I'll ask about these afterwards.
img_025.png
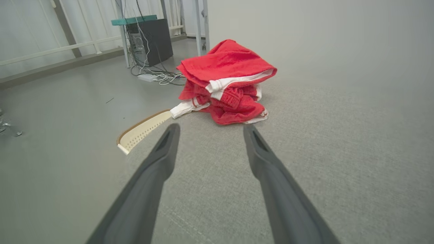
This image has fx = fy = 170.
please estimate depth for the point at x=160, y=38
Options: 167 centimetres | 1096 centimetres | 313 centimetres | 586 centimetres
167 centimetres
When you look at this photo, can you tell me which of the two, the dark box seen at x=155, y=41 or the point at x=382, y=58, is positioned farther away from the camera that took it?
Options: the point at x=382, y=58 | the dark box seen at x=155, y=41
the dark box seen at x=155, y=41
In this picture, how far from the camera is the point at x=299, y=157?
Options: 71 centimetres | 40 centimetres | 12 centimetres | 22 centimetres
22 centimetres
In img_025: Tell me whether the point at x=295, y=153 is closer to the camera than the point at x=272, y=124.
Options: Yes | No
Yes
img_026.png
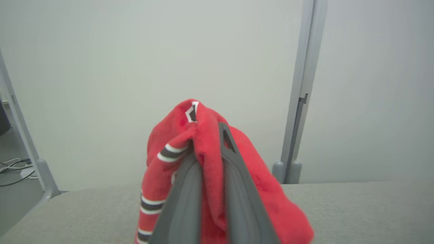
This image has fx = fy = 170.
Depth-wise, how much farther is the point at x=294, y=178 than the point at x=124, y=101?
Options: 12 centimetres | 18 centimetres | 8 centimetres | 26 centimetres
12 centimetres
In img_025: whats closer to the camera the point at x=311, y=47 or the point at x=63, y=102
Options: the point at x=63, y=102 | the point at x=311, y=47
the point at x=311, y=47
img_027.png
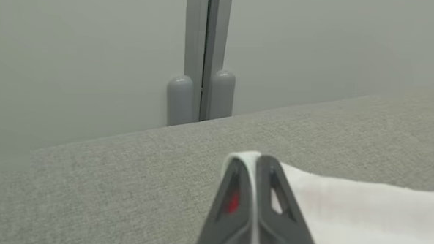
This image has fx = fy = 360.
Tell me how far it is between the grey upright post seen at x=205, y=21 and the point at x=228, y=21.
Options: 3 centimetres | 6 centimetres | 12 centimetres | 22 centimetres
3 centimetres
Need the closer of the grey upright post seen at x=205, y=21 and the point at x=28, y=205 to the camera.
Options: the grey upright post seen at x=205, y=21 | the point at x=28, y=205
the point at x=28, y=205
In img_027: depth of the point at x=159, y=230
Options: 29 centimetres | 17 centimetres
17 centimetres
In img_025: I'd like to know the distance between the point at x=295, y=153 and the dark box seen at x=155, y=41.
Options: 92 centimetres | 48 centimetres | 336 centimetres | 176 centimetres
176 centimetres
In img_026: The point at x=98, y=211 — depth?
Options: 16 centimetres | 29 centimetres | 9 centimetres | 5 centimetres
29 centimetres
